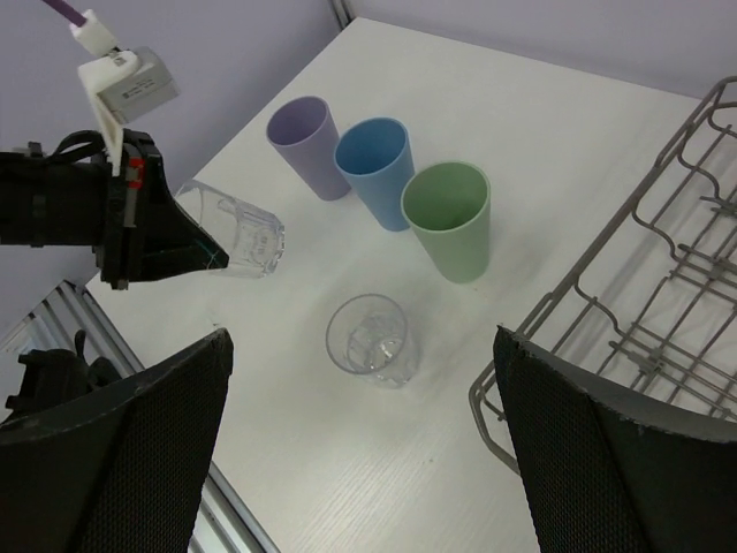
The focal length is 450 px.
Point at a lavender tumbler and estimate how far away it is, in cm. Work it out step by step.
Pixel: (301, 149)
Edge pixels: (291, 102), (325, 200)
Size in the image = √((325 - 291)² + (200 - 102)²) = 104 px
Real size ≈ 13.7 cm
Depth = focal length × real size / size in the image = 450 × 13.7 / 104 = 59.3 cm
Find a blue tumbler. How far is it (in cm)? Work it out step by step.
Pixel: (372, 152)
Edge pixels: (367, 121), (385, 229)
Size in the image = √((385 - 367)² + (229 - 121)²) = 109 px
Real size ≈ 13.5 cm
Depth = focal length × real size / size in the image = 450 × 13.5 / 109 = 55.7 cm
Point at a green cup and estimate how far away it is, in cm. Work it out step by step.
Pixel: (446, 201)
Edge pixels: (445, 163), (445, 277)
Size in the image = 277 - 163 = 114 px
Real size ≈ 12.8 cm
Depth = focal length × real size / size in the image = 450 × 12.8 / 114 = 50.5 cm
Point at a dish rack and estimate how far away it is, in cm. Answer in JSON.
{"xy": [640, 313], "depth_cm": 43.8}
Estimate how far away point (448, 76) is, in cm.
70.1
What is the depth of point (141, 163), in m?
0.28
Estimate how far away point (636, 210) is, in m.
0.46
